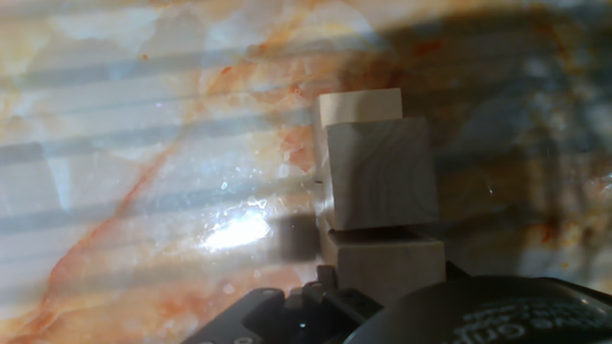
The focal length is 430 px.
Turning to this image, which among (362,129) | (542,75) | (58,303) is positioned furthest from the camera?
(542,75)

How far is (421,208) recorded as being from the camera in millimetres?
195

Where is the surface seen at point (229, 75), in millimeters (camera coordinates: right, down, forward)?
(-55, -66, 288)

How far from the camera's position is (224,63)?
28.8 cm

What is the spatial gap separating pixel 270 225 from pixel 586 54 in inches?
9.85

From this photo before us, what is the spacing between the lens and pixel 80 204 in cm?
28.2

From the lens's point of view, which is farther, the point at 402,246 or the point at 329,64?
the point at 329,64

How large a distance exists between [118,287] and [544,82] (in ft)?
1.047

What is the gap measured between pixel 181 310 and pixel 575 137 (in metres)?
0.294

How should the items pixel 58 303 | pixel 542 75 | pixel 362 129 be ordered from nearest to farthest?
1. pixel 362 129
2. pixel 58 303
3. pixel 542 75

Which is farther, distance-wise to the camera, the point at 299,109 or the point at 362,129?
the point at 299,109

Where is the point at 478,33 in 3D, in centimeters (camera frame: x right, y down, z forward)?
(11.4, -9.6, 29.9)

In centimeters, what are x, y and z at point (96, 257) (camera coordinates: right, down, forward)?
(-14.0, 5.4, 28.2)

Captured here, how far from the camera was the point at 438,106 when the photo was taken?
0.974ft

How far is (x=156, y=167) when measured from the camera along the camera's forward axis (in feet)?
0.934

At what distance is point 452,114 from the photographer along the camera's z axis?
297 millimetres

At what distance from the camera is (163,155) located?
0.285 m

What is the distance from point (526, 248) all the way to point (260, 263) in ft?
0.601

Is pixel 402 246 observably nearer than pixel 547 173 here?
Yes

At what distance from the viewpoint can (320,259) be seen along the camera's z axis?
0.955 ft

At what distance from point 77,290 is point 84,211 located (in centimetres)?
5.2

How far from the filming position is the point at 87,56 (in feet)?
0.928

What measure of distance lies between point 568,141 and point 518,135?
1.42 inches
